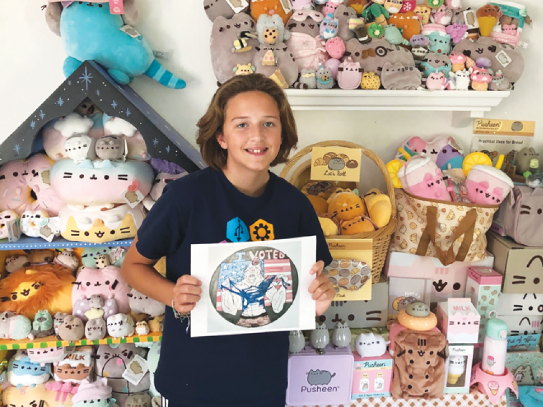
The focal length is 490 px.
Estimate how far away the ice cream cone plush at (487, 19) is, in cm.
170.5
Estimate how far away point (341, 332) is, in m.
1.510
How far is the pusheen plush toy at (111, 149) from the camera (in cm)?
138.9
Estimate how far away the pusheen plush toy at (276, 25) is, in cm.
154.9
